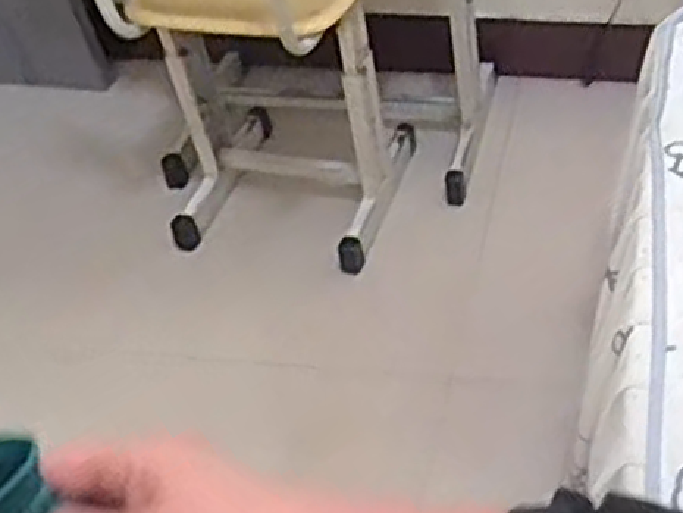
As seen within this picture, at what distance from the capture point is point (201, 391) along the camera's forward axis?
1.536 metres

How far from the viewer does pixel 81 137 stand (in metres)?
1.873

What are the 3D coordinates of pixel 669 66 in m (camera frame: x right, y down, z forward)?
(0.377, -0.221, 1.077)

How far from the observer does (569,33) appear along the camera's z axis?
73.04 inches

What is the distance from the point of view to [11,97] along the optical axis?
1.887 metres

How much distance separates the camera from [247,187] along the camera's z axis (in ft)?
5.733

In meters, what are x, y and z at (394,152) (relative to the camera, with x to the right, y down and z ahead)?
(0.100, -0.183, 1.741)

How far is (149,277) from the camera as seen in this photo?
5.588 feet

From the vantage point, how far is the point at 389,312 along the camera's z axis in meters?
1.562

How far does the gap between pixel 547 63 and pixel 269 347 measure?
79.1 centimetres

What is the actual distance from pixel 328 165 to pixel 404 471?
540 millimetres

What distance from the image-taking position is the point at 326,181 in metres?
1.699

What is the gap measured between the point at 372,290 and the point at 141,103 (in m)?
0.628

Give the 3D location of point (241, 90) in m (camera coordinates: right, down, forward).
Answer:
(-0.184, -0.323, 2.028)

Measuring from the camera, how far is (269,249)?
1.685 meters
